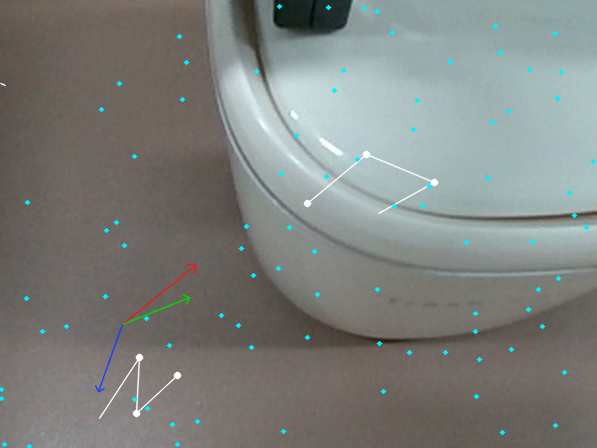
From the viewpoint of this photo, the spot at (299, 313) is 0.277m away.
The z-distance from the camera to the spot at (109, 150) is 0.293m.
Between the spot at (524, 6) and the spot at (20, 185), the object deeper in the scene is the spot at (20, 185).
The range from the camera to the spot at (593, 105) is 0.154m.
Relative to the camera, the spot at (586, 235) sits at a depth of 0.150m.
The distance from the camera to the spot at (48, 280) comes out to 0.275m.
